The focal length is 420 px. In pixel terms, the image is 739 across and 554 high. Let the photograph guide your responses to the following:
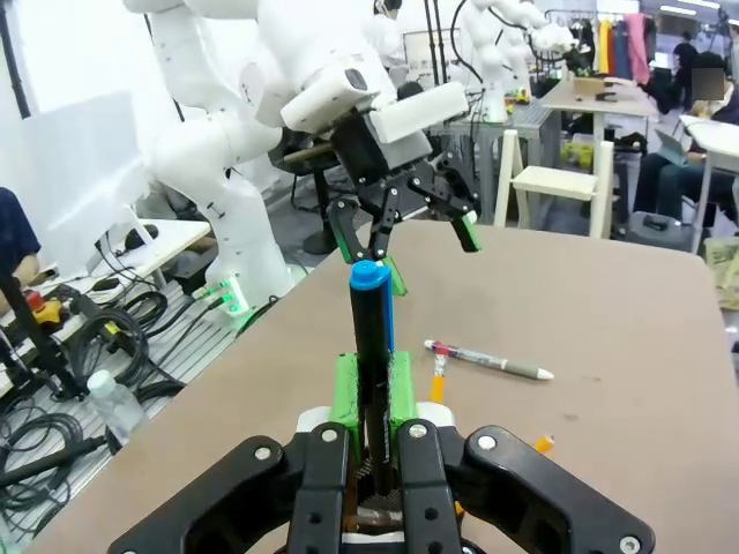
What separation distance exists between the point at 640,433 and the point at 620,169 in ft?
9.56

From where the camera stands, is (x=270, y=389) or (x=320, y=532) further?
(x=270, y=389)

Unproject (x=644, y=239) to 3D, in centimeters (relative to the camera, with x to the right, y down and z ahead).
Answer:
(110.3, -19.2, 143.0)

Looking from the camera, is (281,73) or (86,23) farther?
(86,23)

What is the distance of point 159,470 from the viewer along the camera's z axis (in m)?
0.35

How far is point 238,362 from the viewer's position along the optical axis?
48.0 centimetres

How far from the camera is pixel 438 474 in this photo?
8.4cm

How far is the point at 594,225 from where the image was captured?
51.30 inches

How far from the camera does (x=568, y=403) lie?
1.149 ft

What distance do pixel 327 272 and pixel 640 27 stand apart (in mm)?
3691

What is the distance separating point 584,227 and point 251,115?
2.25 meters

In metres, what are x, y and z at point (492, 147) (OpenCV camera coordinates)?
(0.647, -0.745, 2.083)

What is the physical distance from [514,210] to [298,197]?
2.13m

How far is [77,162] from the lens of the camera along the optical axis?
80.3cm

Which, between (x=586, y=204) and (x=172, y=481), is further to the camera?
(x=586, y=204)

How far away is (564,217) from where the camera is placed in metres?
2.48

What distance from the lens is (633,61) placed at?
271.8 cm

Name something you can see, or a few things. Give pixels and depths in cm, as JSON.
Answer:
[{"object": "white pen", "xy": [490, 359], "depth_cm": 40.7}]
